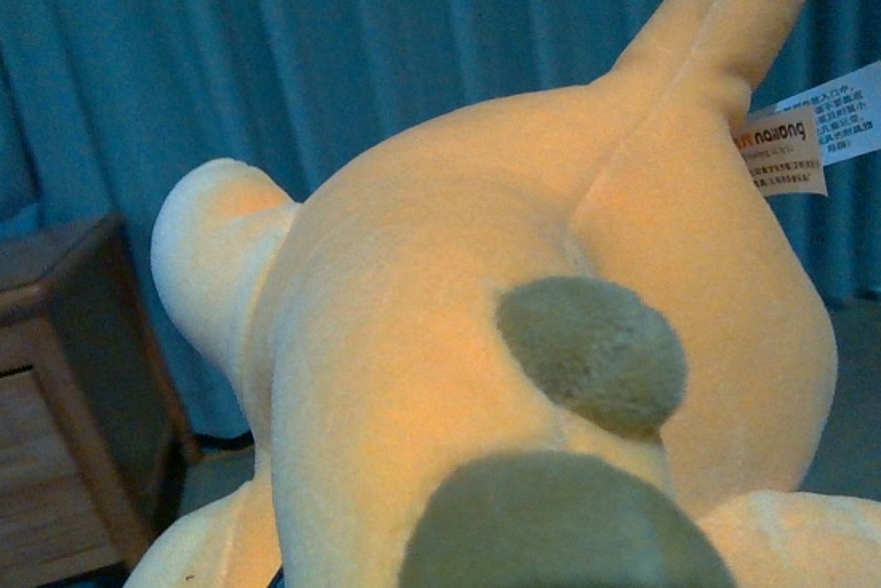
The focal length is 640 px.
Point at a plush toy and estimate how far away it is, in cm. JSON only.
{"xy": [527, 358], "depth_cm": 6.6}
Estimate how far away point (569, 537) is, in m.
0.051
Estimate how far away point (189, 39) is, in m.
0.908
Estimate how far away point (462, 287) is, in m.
0.071
